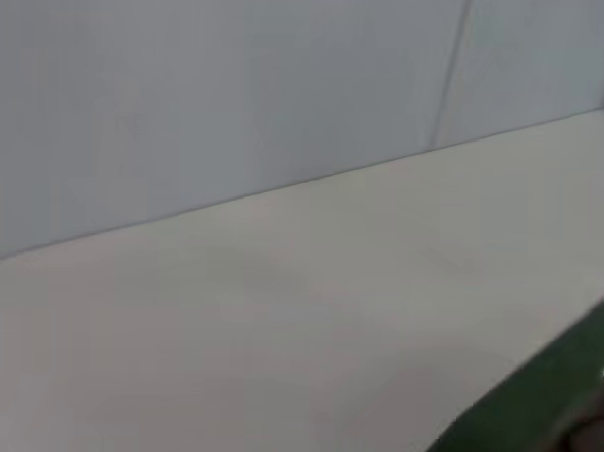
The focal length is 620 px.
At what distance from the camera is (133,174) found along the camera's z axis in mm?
352

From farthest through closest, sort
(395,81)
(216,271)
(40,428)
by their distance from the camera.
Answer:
(395,81)
(216,271)
(40,428)

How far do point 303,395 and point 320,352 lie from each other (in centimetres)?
3.1

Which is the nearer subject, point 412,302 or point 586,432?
point 586,432

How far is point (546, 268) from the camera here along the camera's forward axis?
406 millimetres

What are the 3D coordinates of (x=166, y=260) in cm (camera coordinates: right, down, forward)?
(-7.6, 1.9, 34.7)

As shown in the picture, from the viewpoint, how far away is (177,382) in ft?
0.88

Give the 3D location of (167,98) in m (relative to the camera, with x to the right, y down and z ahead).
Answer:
(-0.074, -0.071, 0.345)

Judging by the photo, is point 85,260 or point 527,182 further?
point 527,182

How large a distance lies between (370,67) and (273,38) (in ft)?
0.33

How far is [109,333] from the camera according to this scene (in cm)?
28.8

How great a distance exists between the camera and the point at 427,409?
0.28m

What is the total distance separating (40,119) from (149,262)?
0.09 metres

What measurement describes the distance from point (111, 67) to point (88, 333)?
0.431 ft

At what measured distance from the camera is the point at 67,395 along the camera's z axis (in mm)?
251

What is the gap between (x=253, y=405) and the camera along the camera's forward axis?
261mm

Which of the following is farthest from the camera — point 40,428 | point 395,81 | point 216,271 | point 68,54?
point 395,81

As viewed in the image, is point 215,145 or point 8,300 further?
point 215,145

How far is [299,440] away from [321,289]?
0.355ft

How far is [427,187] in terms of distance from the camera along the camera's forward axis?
1.611 ft

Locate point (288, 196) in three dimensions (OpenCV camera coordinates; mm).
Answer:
(-9, -21, 440)

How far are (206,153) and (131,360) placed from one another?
152mm

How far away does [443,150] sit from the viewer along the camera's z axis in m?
0.57
